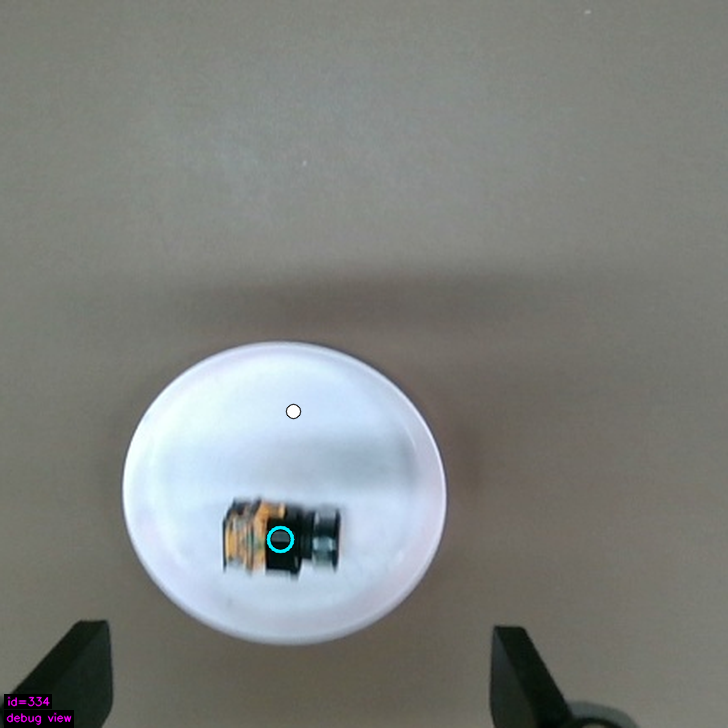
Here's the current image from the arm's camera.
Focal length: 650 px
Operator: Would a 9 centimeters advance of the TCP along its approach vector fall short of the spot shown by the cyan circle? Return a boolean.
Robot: True
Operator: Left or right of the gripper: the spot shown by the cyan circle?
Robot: Left.
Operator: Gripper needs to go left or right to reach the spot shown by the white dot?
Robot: Left.
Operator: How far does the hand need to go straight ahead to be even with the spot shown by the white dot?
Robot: 21.6 centimeters.
